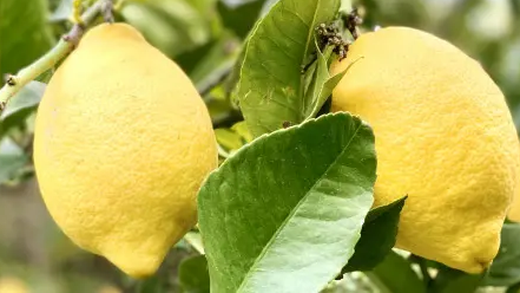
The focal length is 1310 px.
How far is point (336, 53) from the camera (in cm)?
45.6
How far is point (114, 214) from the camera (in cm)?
42.9
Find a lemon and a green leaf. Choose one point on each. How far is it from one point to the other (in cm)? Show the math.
Lemon: at (123, 149), depth ≈ 43.0 cm
Green leaf: at (288, 46), depth ≈ 45.0 cm
Difference in the image plane ≈ 6.5 cm
Depth difference = 45.0 - 43.0 = 2.0 cm
Distance = sqrt(difference in the image plane^2 + depth difference^2) = sqrt(6.5^2 + 2.0^2) = 6.8 cm
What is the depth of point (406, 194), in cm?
42.9
